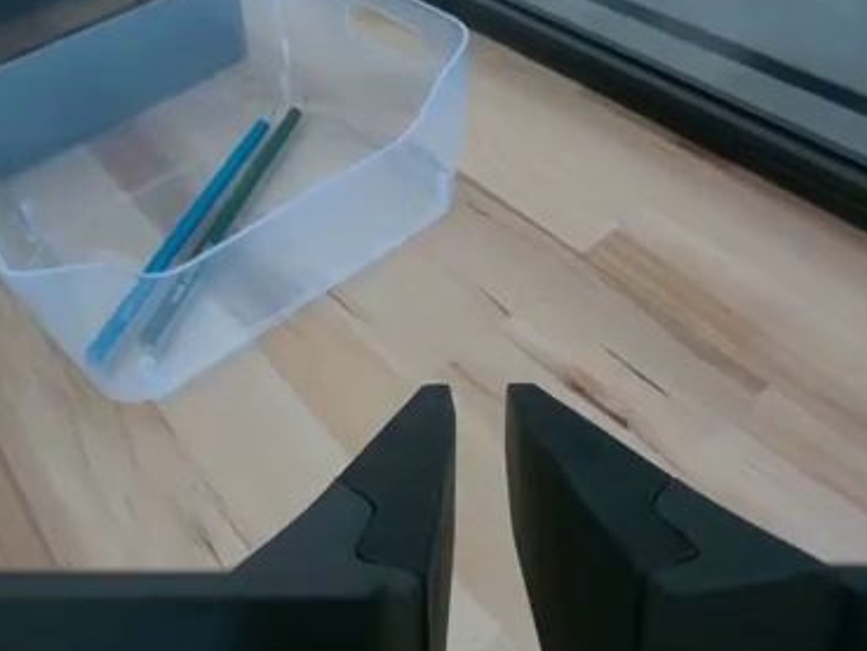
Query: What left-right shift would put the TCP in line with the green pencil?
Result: 10.0 cm left
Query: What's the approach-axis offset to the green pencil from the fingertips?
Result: 15.0 cm
